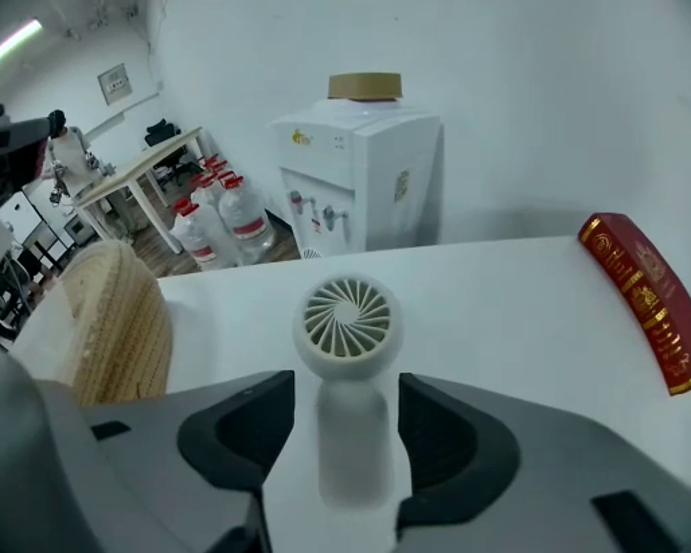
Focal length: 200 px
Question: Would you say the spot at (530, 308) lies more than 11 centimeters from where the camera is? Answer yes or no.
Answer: Yes

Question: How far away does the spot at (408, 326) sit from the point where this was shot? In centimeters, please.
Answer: 16.8 centimeters

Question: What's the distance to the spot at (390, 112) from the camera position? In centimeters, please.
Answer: 31.8 centimeters

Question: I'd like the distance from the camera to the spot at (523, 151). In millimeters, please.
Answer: 312 millimeters

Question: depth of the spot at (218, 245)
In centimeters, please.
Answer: 125.9 centimeters

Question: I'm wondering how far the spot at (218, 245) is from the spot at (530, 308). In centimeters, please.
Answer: 153.9 centimeters

